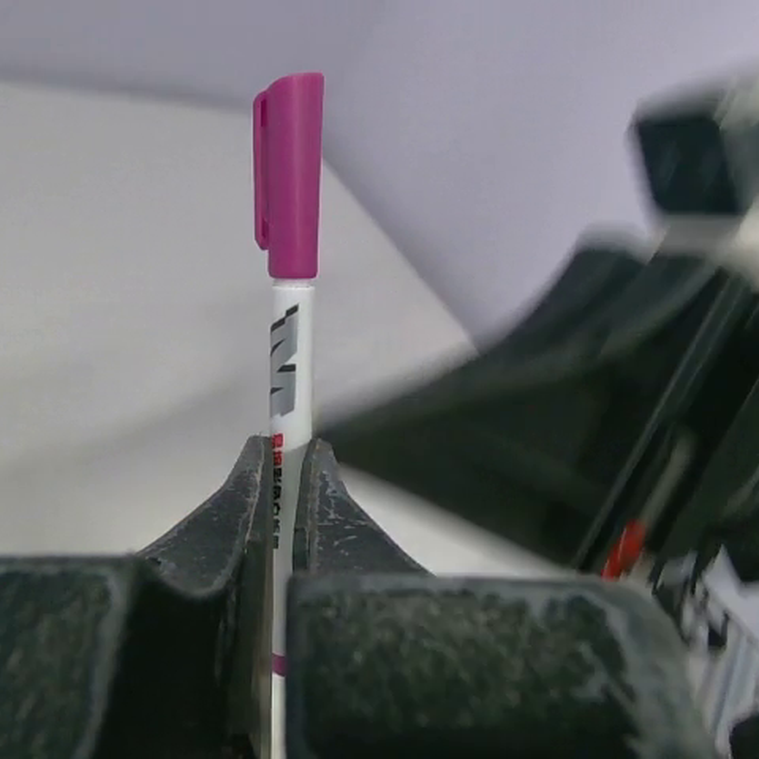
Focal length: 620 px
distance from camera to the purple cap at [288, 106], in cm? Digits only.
11.8

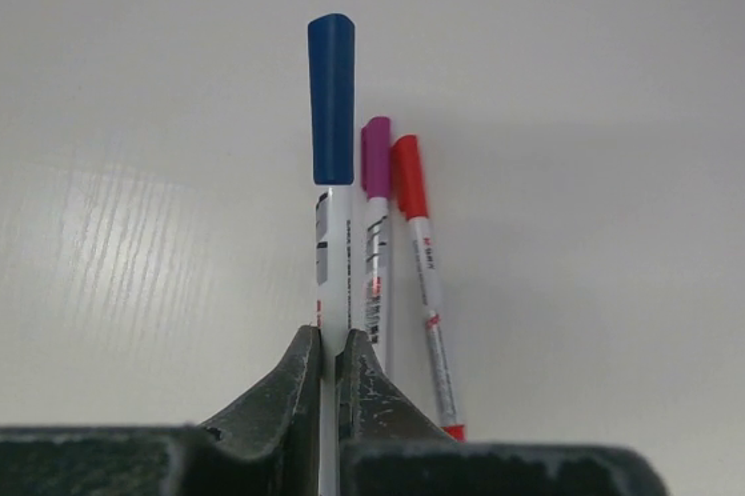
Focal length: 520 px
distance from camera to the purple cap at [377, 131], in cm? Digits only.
24.6

